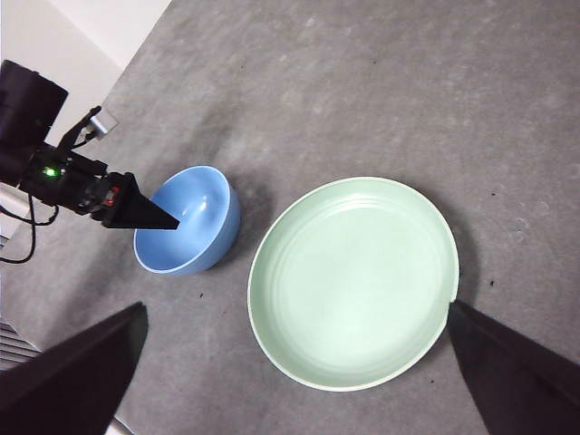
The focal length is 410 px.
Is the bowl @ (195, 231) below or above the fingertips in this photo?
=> Above
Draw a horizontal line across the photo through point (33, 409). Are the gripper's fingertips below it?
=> No
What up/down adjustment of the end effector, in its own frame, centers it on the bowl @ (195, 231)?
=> 13.1 centimetres down
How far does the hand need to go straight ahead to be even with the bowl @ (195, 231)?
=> Approximately 36.5 centimetres
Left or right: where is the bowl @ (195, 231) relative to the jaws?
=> Left
